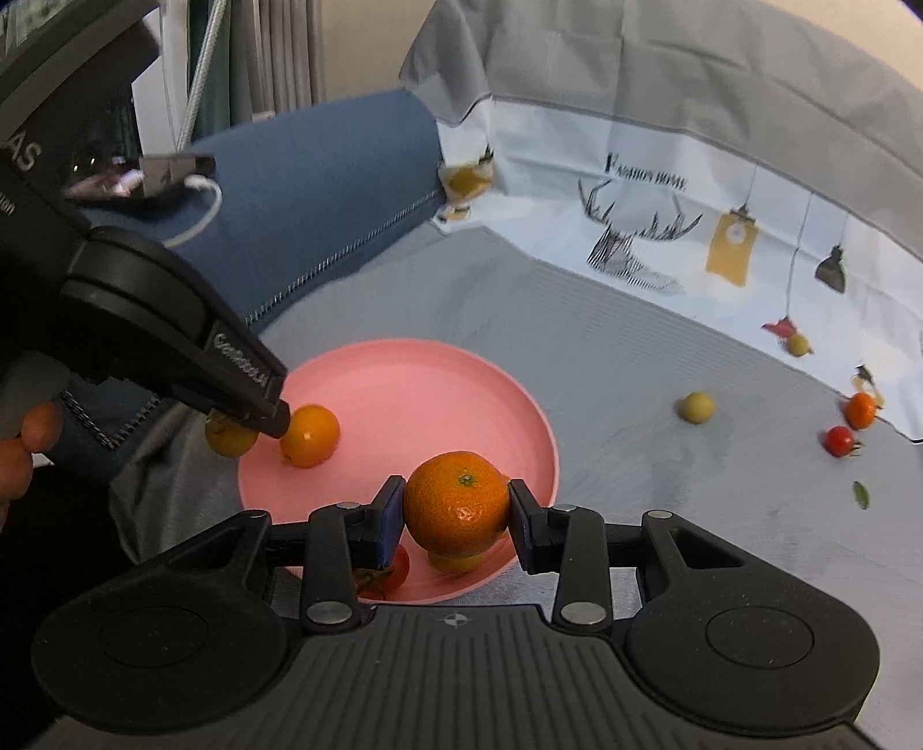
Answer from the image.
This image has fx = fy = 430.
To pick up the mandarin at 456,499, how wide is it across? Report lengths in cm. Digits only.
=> 3.4
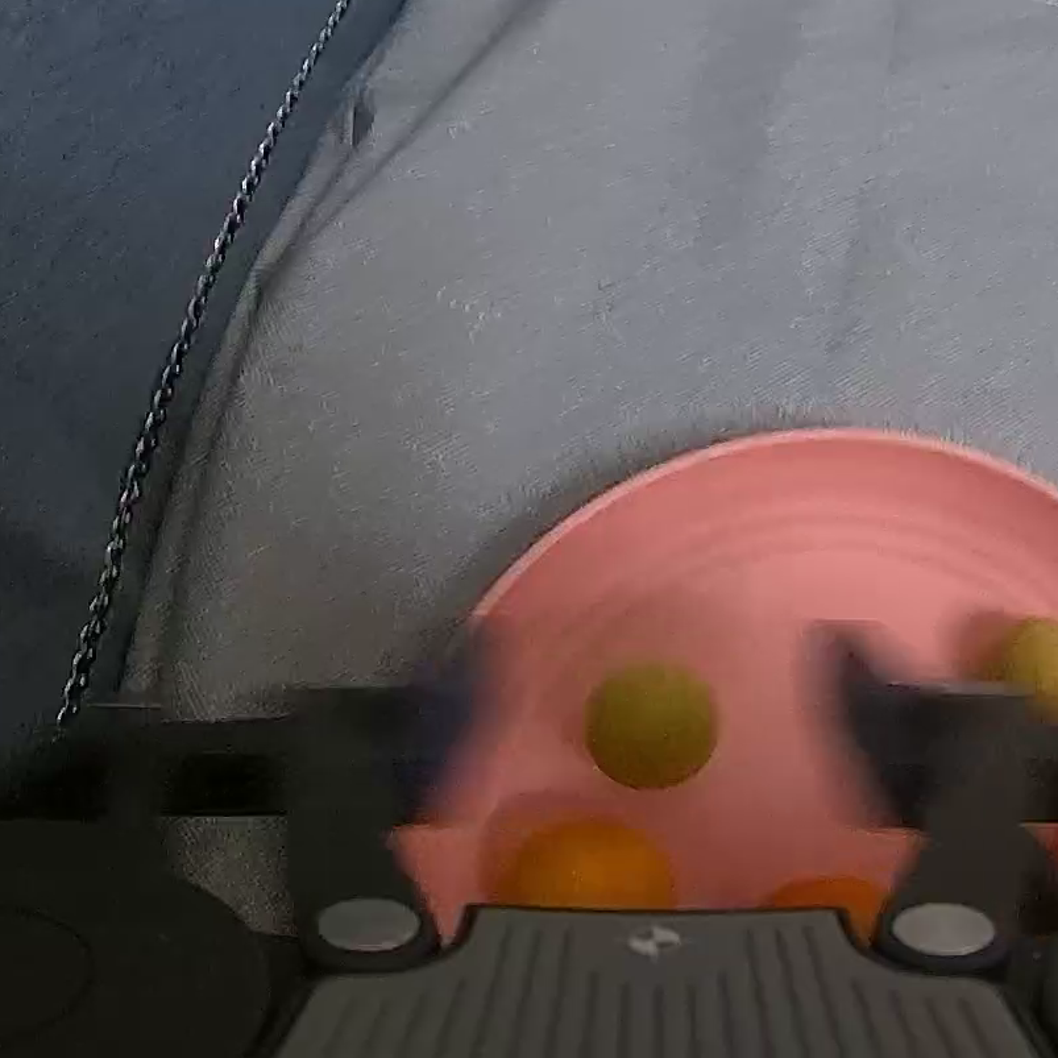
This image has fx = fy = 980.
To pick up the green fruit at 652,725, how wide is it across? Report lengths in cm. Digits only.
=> 2.8
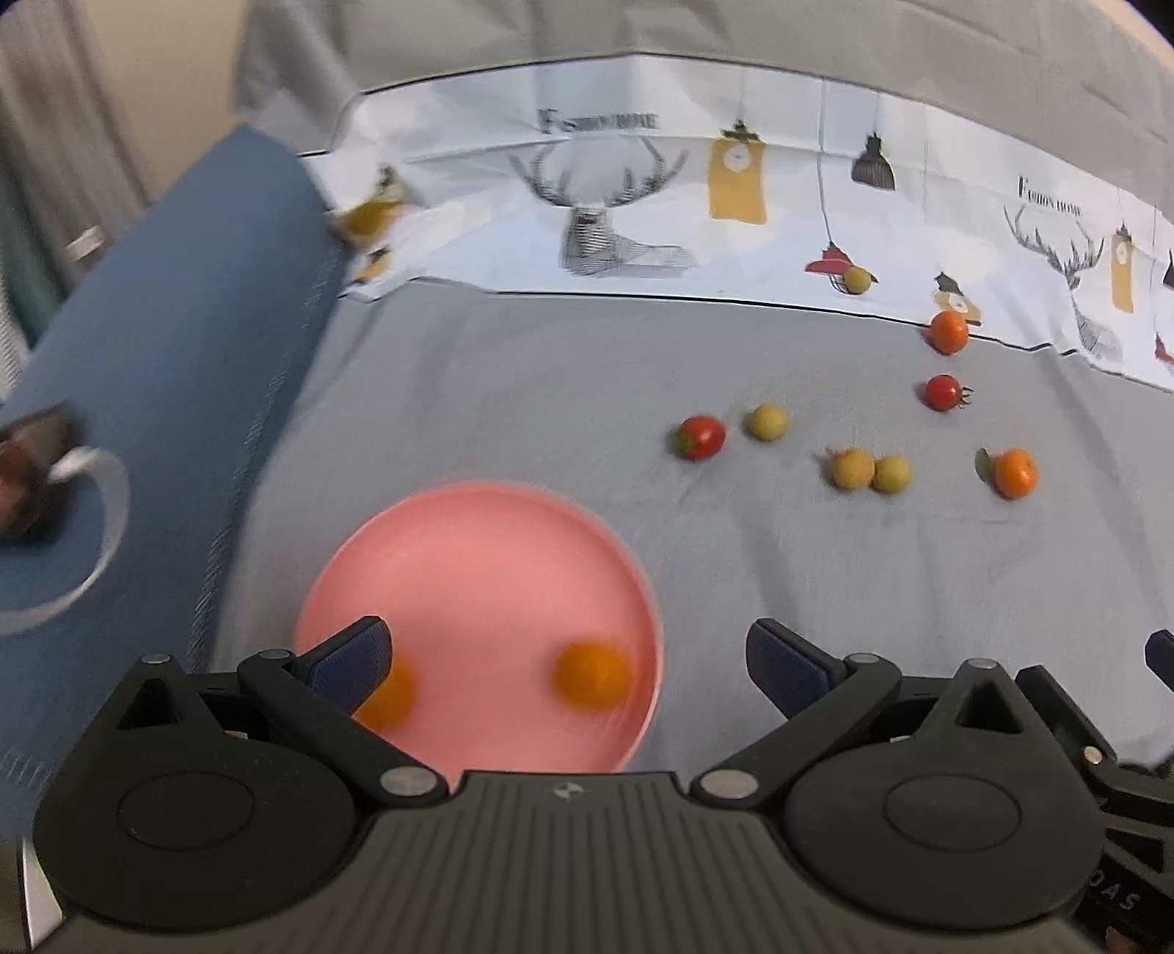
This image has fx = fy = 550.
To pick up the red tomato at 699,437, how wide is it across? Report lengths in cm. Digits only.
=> 3.8
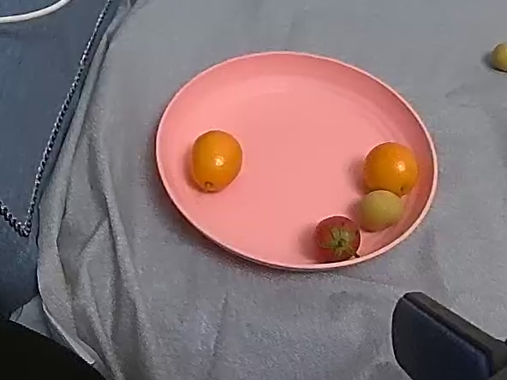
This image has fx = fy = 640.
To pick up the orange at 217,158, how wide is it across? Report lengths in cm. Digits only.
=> 3.6
